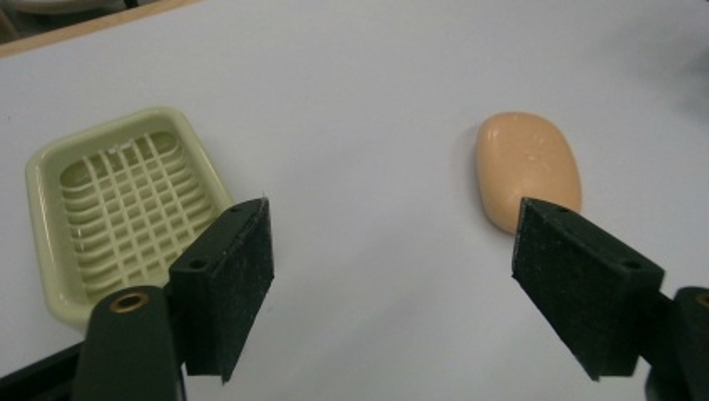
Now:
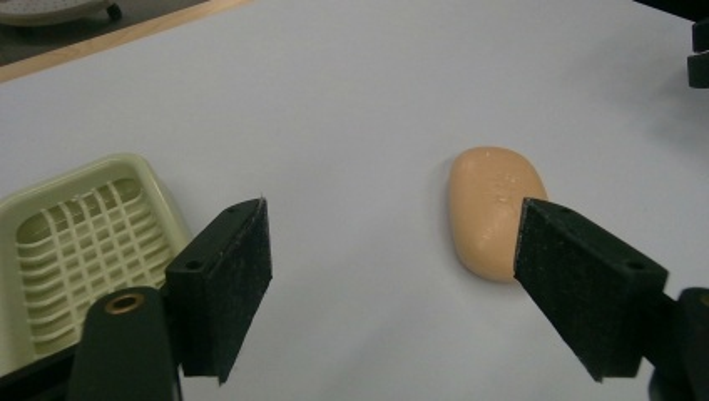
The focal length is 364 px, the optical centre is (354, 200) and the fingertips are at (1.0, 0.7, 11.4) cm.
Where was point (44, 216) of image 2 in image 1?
[85, 163]
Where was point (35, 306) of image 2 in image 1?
[81, 242]
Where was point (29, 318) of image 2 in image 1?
[75, 251]
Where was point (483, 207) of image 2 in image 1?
[511, 165]
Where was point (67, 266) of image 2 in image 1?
[109, 209]
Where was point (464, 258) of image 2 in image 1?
[492, 214]
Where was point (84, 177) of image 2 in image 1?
[123, 128]
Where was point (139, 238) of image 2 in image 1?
[176, 186]
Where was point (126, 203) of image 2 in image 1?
[162, 154]
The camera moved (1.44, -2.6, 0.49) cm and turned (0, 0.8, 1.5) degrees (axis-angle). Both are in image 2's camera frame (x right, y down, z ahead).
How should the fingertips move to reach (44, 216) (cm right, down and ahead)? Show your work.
Match in image 1: (85, 163)
Lens distortion: small
Without the rotation = (85, 163) rotated by (0, -0.8, -1.5) degrees = (76, 170)
Disparity in y = 170 - 216 = -46 px
Pixels from centre = 170 - 200 = -30 px
Depth = (focal length * move down - pixels from centre * move ahead) / disparity = (364 * (-2.6) - (-30) * 0.49) / (-46) = (-946.4 - (-14.7)) / (-46) = -931.7 / (-46) = 20.3 cm
Right of the camera: about -17.5 cm
Down from the camera: about 0.9 cm
From the fingertips = (right, down, depth) - fingertips = (-17.5, 0.9, 20.3) - (1.0, 0.7, 11.4) = (-18.5, 0.2, 8.9) cm
Is that point where the fingertips would close? no
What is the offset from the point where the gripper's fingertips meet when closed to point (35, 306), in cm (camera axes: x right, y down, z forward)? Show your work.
Match in image 1: (81, 242)
Lens distortion: small
Without the rotation = (81, 242) rotated by (0, -0.8, -1.5) degrees = (74, 250)
Disparity in y = 250 - 306 = -56 px
Pixels from centre = 250 - 200 = 50 px
Depth = (focal length * move down - pixels from centre * move ahead) / disparity = (364 * (-2.6) - 50 * 0.49) / (-56) = (-946.4 - 24.5) / (-56) = -970.9 / (-56) = 17.3 cm
Right of the camera: about -15.3 cm
Down from the camera: about 5.1 cm
From the fingertips = (right, down, depth) - fingertips = (-15.3, 5.1, 17.3) - (1.0, 0.7, 11.4) = (-16.3, 4.4, 5.9) cm
Is that point where the fingertips would close? no
